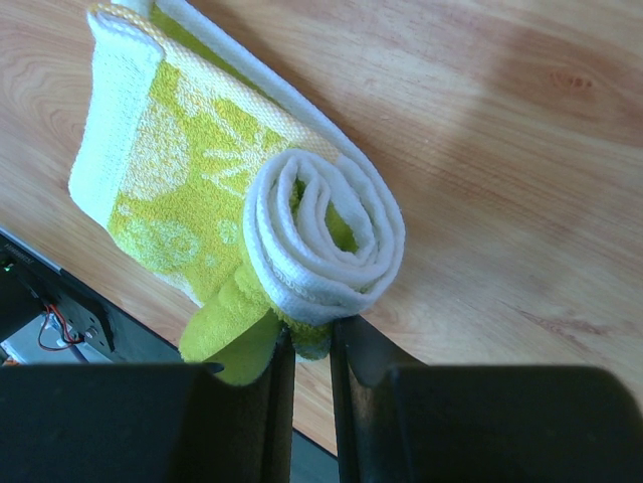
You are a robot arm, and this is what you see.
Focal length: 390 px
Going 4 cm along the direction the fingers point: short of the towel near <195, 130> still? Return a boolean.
false
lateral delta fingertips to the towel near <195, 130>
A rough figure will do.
Just about 4 cm left.
